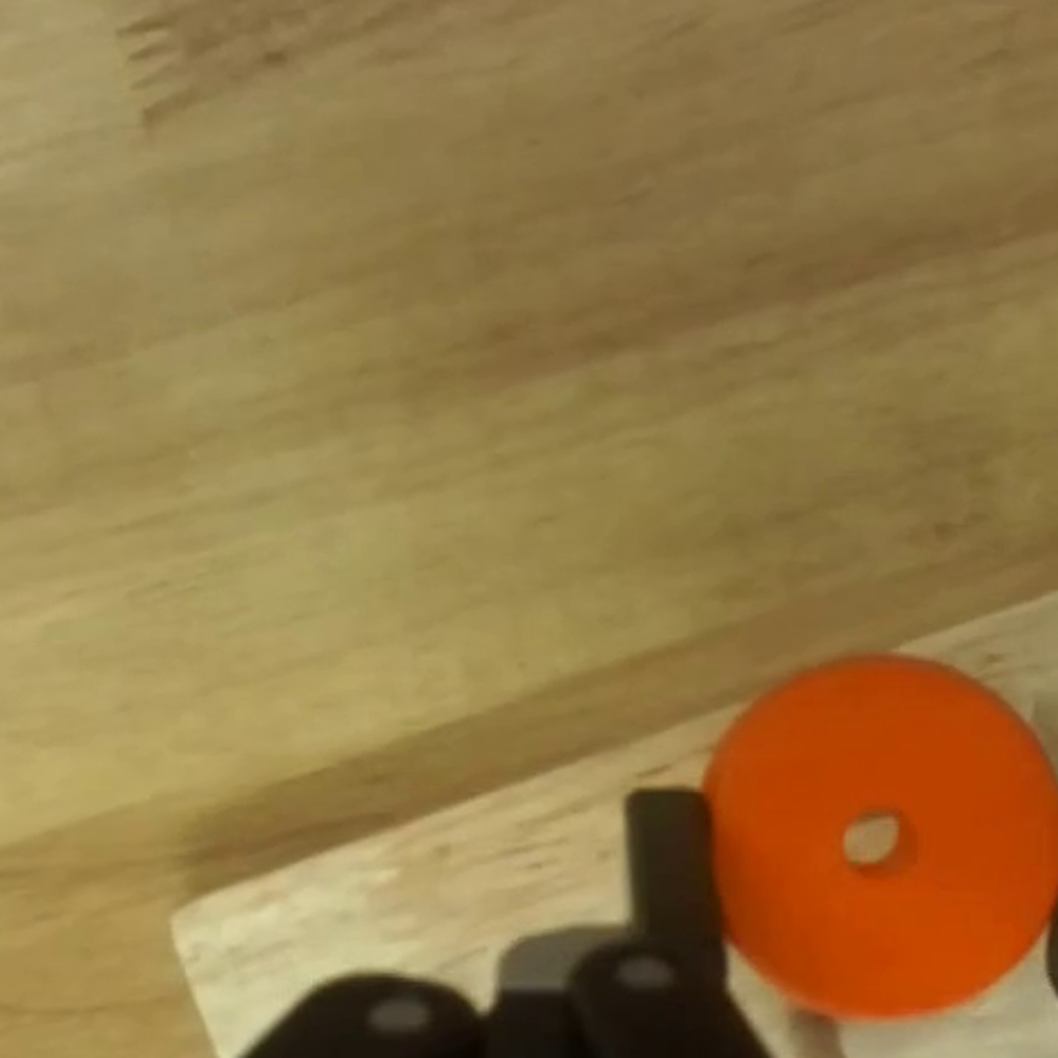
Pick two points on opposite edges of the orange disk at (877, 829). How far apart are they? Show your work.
Real size ~ 3.6 cm
Edges: (802, 670), (961, 1005)
Size in pixels = sqrt((961 - 802)**2 + (1005 - 670)**2) = 371 px
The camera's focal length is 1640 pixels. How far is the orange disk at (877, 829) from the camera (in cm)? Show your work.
Distance = focal length * real size / size in pixels = 1640 * 3.6 / 371 = 15.9 cm
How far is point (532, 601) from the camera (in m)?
0.202
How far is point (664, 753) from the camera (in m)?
0.201
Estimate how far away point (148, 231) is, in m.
0.199
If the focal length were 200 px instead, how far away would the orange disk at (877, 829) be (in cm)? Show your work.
Distance = focal length * real size / size in pixels = 200 * 3.6 / 371 = 1.9 cm
